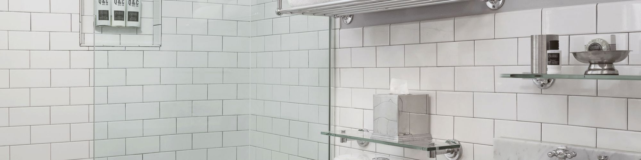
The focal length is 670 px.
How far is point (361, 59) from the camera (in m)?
2.40
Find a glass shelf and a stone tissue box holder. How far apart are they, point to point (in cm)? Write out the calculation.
Glass shelf: at (397, 144), depth ≈ 199.9 cm
Stone tissue box holder: at (400, 117), depth ≈ 204.5 cm
Difference in the image plane ≈ 7.7 cm
Depth difference = 204.5 − 199.9 = 4.6 cm
Straight-line distance = √(difference in the image plane² + depth difference²) = √(7.7² + 4.6²) = 9.0 cm
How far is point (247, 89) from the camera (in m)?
2.40
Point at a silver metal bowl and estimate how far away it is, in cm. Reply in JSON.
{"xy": [601, 60], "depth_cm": 159.9}
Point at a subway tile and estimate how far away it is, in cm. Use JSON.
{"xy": [570, 20], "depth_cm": 175.9}
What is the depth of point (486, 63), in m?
1.95
